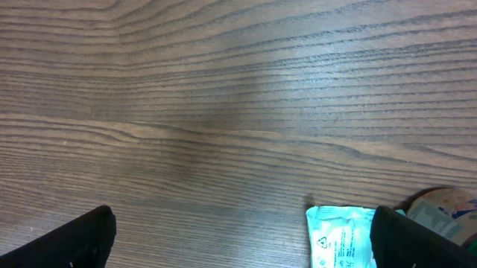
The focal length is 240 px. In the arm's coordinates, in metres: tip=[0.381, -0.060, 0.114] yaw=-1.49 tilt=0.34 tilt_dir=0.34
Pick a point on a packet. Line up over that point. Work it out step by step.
Packet: pixel (338, 223)
Spot straight below the gripper: (250, 155)
Gap right in the picture: about 0.076 m
Gap up in the picture: about -0.053 m
Picture right, in the arm's axes = (cos(yaw), sin(yaw)) = (cos(-1.49), sin(-1.49)) = (0.081, -0.997)
Picture up, in the arm's axes = (-sin(yaw), cos(yaw)) = (0.997, 0.081)
Move = gap right * picture right + gap up * picture up = 0.076 * (0.081, -0.997) + (-0.053) * (0.997, 0.081) = (-0.047, -0.080) m
New position = tip + move = (0.381, -0.060) + (-0.047, -0.080) = (0.334, -0.140) m
Length of the move = sqrt((-0.047)^2 + (-0.080)^2) = 0.093 m
Lined up already (within 0.02 m)? 0.093 >= 0.02, so no
